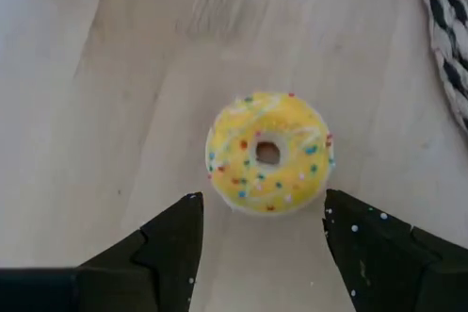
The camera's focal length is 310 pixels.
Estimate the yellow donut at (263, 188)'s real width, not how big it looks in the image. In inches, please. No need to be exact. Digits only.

2

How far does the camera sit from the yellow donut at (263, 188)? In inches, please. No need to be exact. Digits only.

4

